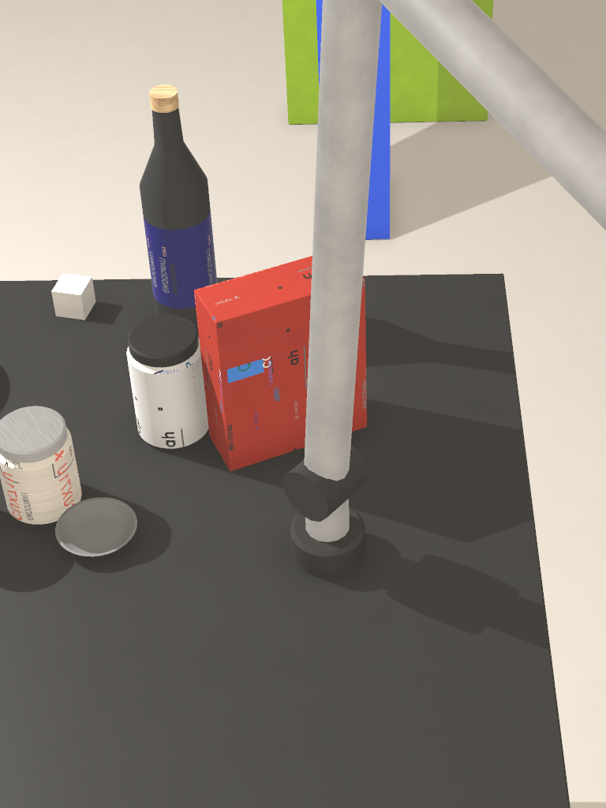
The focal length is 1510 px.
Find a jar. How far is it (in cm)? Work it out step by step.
Pixel: (167, 381)
Edges: (159, 315), (173, 448)
Size in the image = √((173 − 159)² + (448 − 315)²) = 134 px
Actual size ≈ 14.4 cm
Distance = focal length × actual size / size in the image = 1510 × 14.4 / 134 = 162.3 cm
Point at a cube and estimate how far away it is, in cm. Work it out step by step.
Pixel: (73, 296)
Edges: (52, 293), (95, 299)
Size in the image = √((95 − 52)² + (299 − 293)²) = 43 px
Actual size ≈ 5.4 cm
Distance = focal length × actual size / size in the image = 1510 × 5.4 / 43 = 189.6 cm
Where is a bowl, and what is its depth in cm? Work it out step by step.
Pixel: (96, 527)
Edges: (55, 527), (136, 527)
Size in the image = 136 − 55 = 81 px
Actual size ≈ 8.1 cm
Distance = focal length × actual size / size in the image = 1510 × 8.1 / 81 = 151.0 cm
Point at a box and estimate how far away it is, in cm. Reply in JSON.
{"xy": [263, 362], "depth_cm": 151.6}
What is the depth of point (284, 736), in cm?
133.5
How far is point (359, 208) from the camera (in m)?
1.19
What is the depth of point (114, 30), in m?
4.22
